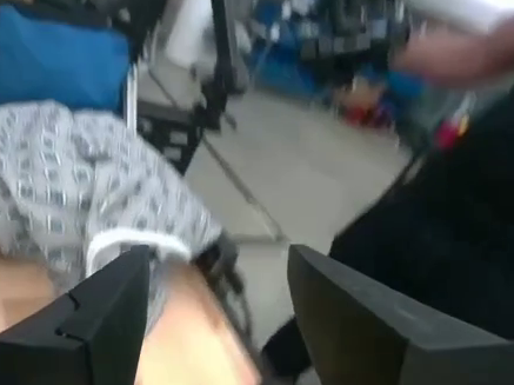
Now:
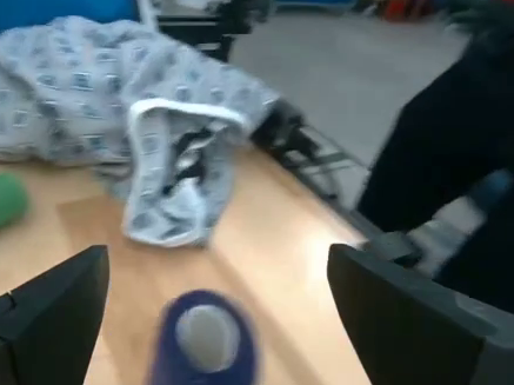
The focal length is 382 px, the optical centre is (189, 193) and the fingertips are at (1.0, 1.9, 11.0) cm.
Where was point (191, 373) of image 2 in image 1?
out of view
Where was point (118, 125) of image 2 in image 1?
[77, 242]
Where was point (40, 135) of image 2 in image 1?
[5, 233]
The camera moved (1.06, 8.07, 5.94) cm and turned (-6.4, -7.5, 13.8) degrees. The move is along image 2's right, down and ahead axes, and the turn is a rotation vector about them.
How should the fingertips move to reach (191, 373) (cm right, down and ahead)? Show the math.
In image 1: out of view, so can't triangulate
Estimated depth ≈ 11.3 cm
Right of the camera = (x − centre x) × depth ÷ focal length = (191 − 189) × 11.3 ÷ 382 = 0.1 cm
Down from the camera = (y − centre y) × depth ÷ focal length = (373 − 193) × 11.3 ÷ 382 = 5.3 cm
From the fingertips = (right, down, depth) − fingertips = (0.1, 5.3, 11.3) − (1.0, 1.9, 11.0) = (-0.9, 3.4, 0.3) cm
Between the fingers? no
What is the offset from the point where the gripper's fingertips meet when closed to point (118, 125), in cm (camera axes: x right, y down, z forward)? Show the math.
In image 1: (77, 242)
Lens distortion: small
Without the rotation = (77, 242) rotated by (6.4, 7.5, -13.8) degrees = (139, 217)
Disparity in y = 217 − 125 = 92 px
Pixels from centre = 217 − 193 = 24 px
Depth = (focal length × move down − pixels from centre × move ahead) ÷ disparity = (382 × 8.07 − 24 × 5.94) ÷ 92 = (3082.74 − 142.56) ÷ 92 = 2940.18 ÷ 92 = 32.0 cm
Right of the camera = (x − centre x) × depth ÷ focal length = (118 − 189) × 32.0 ÷ 382 = -5.9 cm
Down from the camera = (y − centre y) × depth ÷ focal length = (125 − 193) × 32.0 ÷ 382 = -5.7 cm
From the fingertips = (right, down, depth) − fingertips = (-5.9, -5.7, 32.0) − (1.0, 1.9, 11.0) = (-6.9, -7.6, 21.0) cm
Between the fingers? no
